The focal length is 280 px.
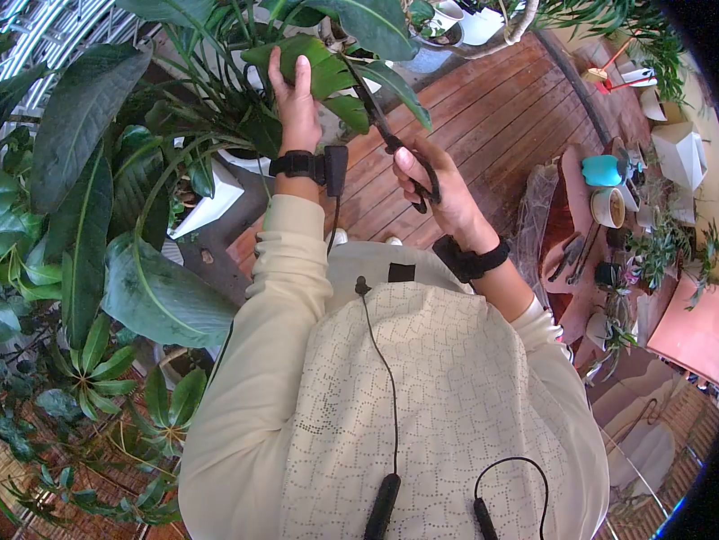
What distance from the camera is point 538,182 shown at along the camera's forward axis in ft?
3.945

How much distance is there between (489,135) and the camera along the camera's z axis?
1283 millimetres

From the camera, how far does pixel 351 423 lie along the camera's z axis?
0.174 meters

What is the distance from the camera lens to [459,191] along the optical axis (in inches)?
10.61

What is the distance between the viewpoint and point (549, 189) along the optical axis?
3.682ft

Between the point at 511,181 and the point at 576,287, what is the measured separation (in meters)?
0.680

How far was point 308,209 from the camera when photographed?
0.326 m

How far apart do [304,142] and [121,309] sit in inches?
13.55

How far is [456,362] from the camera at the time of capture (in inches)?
10.30

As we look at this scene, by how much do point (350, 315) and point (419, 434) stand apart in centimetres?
14.6

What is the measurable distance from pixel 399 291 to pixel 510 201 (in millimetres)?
1389

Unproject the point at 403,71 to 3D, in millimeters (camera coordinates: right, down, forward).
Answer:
(268, -1060, 1197)

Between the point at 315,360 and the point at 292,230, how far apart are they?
0.513 ft

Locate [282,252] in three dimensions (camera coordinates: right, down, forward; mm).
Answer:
(-86, -19, 302)

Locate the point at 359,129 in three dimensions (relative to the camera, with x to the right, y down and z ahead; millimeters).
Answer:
(3, -167, 300)

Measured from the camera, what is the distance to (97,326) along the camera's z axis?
433 millimetres

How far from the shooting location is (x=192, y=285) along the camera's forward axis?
26.3cm

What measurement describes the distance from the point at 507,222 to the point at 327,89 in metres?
1.384
